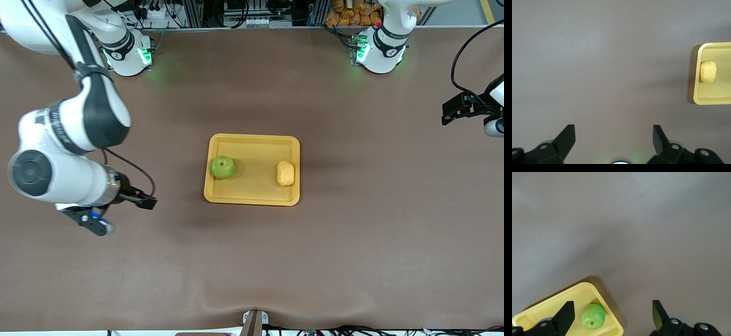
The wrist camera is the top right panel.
Input: Longest visible extent of the potato at column 707, row 71 (centimetres)?
Output: approximately 8.7 cm
Input: camera to the potato at column 707, row 71 distance pls
Report lengths in centimetres.
Output: approximately 52.3 cm
